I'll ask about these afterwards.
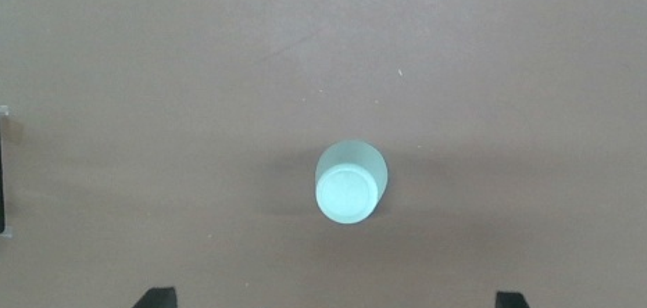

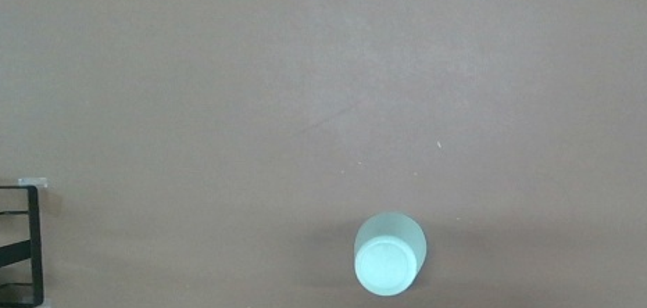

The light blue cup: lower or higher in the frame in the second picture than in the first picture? Lower.
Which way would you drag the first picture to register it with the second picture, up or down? Down.
